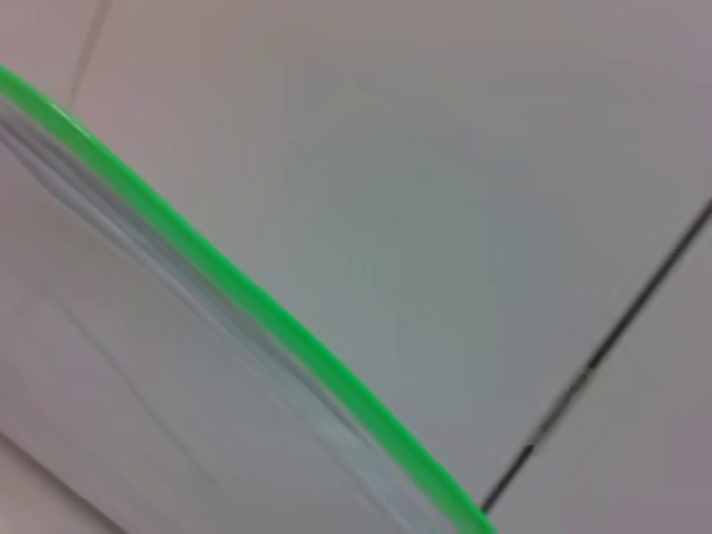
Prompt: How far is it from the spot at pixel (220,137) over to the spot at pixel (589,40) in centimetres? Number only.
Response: 22.7

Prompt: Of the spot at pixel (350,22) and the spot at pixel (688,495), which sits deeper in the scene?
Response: spot at pixel (350,22)

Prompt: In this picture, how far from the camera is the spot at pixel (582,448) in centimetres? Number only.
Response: 32.4

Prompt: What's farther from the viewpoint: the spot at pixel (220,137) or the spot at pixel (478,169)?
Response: spot at pixel (220,137)

